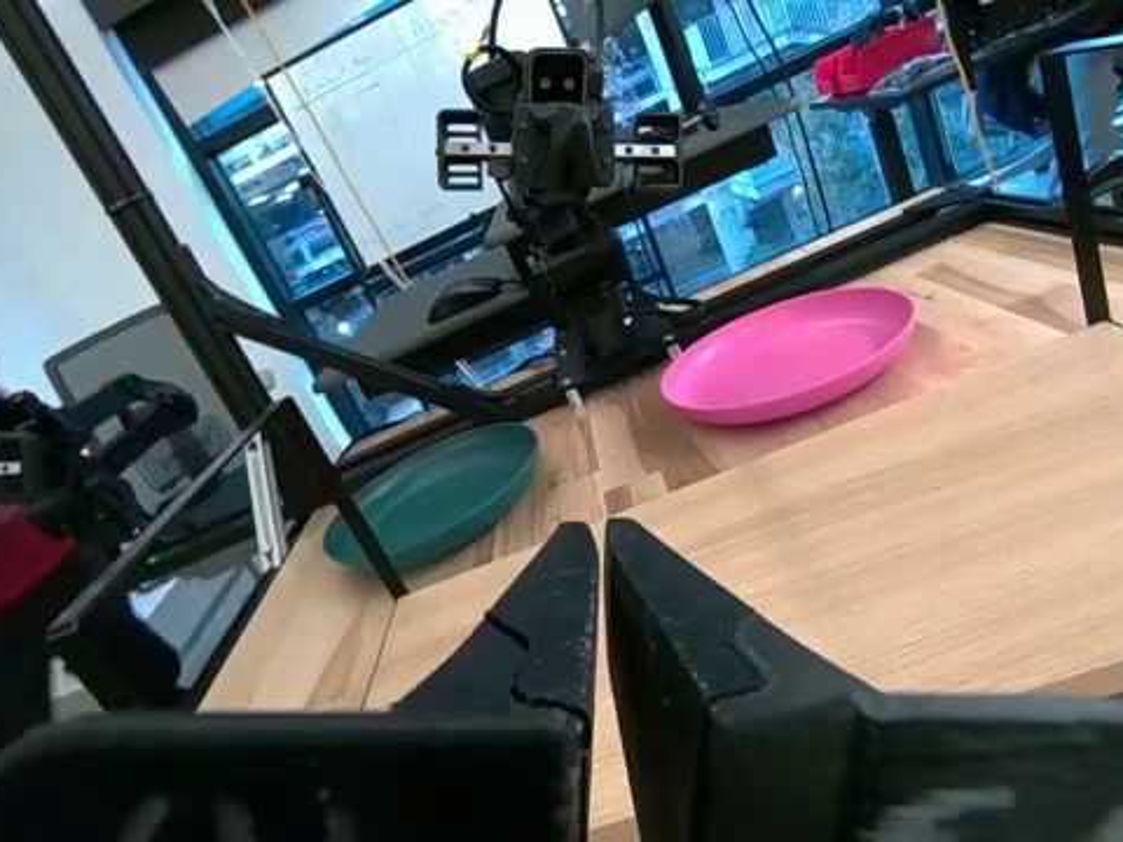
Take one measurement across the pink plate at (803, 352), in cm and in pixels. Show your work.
Physical size ~ 19.3 cm
Opposite edges: (664, 399), (913, 317)
Apparent size = sqrt((913 - 664)**2 + (399 - 317)**2) = 262 px
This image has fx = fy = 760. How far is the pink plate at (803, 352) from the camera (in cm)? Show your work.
Depth = focal length * physical size / apparent size = 760 * 19.3 / 262 = 56.0 cm
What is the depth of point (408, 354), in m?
1.11
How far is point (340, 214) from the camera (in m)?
3.44
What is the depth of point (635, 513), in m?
0.43
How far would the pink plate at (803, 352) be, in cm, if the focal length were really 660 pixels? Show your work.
Depth = focal length * physical size / apparent size = 660 * 19.3 / 262 = 48.6 cm
